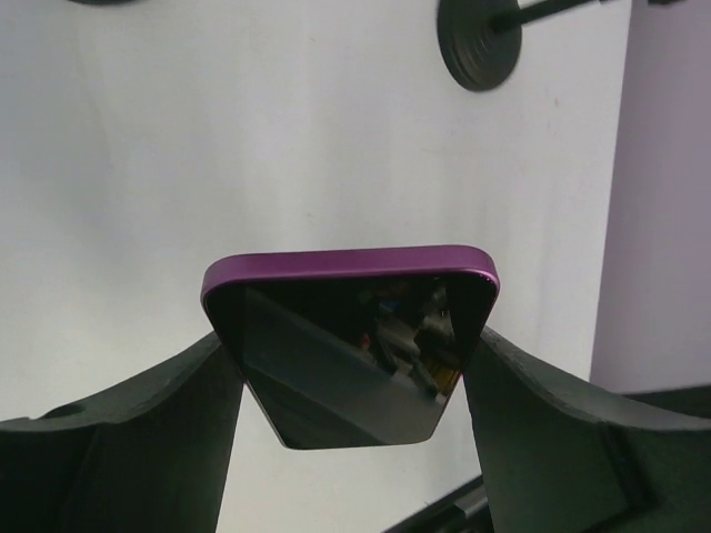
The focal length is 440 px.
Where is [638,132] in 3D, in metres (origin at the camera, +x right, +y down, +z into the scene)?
(0.434, -0.214, 0.669)

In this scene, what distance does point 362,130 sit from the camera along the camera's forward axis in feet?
1.18

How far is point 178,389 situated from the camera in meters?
0.09

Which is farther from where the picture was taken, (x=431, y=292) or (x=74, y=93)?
(x=74, y=93)

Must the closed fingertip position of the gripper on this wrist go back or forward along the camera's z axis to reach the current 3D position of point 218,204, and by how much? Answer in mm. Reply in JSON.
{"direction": "forward", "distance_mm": 149}

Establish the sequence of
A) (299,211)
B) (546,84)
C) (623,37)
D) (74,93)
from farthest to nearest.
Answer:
1. (623,37)
2. (546,84)
3. (299,211)
4. (74,93)

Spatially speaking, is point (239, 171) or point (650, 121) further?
point (650, 121)

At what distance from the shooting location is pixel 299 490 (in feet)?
1.24

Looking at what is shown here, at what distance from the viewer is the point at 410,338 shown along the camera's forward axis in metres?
0.12

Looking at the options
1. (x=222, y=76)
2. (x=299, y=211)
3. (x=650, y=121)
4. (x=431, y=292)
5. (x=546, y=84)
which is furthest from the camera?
(x=650, y=121)

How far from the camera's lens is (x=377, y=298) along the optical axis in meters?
0.11

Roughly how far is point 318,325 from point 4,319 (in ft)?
0.72

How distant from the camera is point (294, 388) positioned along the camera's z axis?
14.6cm

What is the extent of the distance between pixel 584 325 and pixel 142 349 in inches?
24.33

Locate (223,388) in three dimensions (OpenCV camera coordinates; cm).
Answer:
(-3.8, 3.3, 12.2)

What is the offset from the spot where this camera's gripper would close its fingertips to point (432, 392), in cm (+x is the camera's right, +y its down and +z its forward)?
(2.8, 2.6, 0.5)

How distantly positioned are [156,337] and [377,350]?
8.34 inches

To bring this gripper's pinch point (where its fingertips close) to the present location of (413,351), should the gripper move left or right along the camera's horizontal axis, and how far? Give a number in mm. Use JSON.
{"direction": "right", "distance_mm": 18}

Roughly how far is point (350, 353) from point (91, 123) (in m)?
0.22

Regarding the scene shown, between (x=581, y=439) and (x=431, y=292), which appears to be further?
(x=431, y=292)

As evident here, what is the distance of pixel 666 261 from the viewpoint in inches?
25.97

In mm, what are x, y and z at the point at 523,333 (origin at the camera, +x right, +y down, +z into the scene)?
(212, 82, 558)

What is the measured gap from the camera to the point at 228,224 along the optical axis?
305mm

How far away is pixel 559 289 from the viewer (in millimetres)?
596

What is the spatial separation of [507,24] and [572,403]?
417 millimetres

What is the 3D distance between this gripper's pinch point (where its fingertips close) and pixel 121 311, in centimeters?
19.2

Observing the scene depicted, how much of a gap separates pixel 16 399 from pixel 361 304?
0.25 meters
